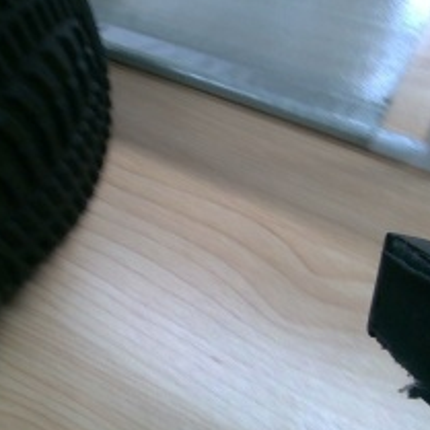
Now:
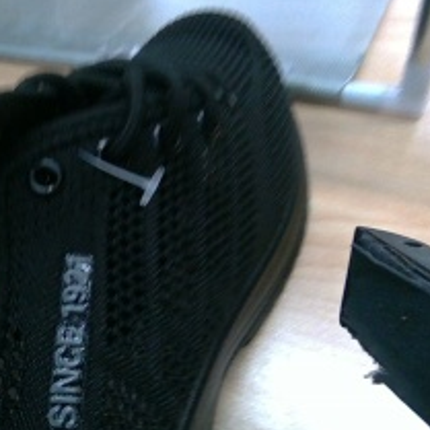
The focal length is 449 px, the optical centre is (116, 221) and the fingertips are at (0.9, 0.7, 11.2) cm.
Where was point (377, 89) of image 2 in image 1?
[404, 140]
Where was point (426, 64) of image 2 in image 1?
out of view
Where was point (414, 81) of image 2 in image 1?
out of view
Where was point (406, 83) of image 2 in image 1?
out of view
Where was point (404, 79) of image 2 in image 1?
out of view
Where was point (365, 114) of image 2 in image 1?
[389, 163]
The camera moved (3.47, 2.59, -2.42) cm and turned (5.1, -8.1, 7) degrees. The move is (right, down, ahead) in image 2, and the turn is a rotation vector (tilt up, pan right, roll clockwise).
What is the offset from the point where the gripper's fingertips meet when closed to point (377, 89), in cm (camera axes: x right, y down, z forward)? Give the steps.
Same point in image 1: (404, 140)
Lens distortion: small
Without the rotation = (404, 140) rotated by (-5.1, 8.1, -7) degrees = (486, 133)
Shift in x = 486 − 377 = 109 px
Pixels from centre = 486 − 116 = 370 px
Depth = (focal length × move right − pixels from centre × move ahead) / shift = (449 × 3.47 − 370 × (-2.42)) / 109 = (1558.03 − (-895.4)) / 109 = 2453.43 / 109 = 22.5 cm
Right of the camera ≈ 13.2 cm
Down from the camera ≈ -6.7 cm
From the fingertips = (right, down, depth) − fingertips = (13.2, -6.7, 22.5) − (0.9, 0.7, 11.2) = (12.3, -7.4, 11.3) cm
Would closing now pinch that exact spot? no
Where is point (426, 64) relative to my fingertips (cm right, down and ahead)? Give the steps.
Same point in image 1: out of view, so can't triangulate
Estimated depth ≈ 19.6 cm
Right of the camera ≈ 13.7 cm
Down from the camera ≈ -6.9 cm
From the fingertips = (right, down, depth) − fingertips = (13.7, -6.9, 19.6) − (0.9, 0.7, 11.2) = (12.8, -7.6, 8.4) cm
Would closing now pinch that exact spot? no
